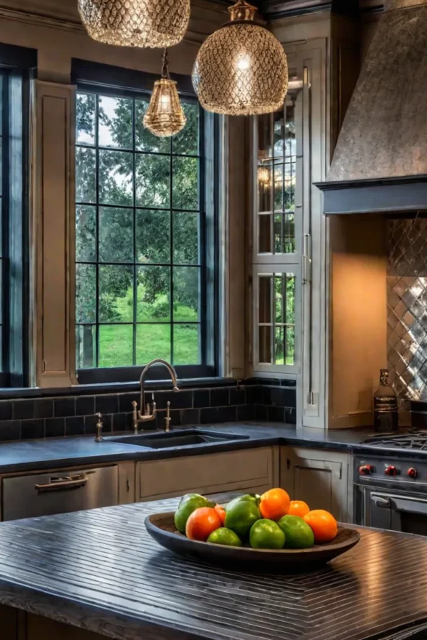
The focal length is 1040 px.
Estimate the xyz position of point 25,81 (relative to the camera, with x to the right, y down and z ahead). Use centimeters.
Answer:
(-92, -117, 506)

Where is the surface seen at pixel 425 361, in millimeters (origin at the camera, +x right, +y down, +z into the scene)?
(1136, 224, 5557)

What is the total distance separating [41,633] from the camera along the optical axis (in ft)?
9.06

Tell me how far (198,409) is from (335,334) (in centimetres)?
89

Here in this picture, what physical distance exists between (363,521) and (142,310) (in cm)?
167

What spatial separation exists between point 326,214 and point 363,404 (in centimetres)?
108

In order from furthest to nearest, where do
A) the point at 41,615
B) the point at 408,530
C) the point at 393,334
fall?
the point at 393,334, the point at 408,530, the point at 41,615

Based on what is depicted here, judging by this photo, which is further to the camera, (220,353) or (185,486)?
(220,353)

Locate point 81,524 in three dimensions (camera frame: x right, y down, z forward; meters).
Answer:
(-0.40, 0.62, 3.16)

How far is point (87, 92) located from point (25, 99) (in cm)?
44

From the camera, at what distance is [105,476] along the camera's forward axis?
176 inches

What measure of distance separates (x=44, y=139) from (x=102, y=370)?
1.22 m

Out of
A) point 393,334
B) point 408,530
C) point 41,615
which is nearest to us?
point 41,615

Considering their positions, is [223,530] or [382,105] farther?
[382,105]

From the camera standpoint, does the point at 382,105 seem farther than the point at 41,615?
Yes

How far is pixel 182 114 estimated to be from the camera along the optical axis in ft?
12.7

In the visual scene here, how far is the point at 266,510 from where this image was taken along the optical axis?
8.79ft

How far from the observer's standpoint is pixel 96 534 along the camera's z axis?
3.01 metres

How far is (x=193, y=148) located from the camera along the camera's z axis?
5912mm

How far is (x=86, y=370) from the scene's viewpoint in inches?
211

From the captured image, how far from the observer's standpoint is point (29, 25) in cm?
500

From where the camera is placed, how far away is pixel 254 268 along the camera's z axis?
5.93m

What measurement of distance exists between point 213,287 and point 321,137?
107 cm
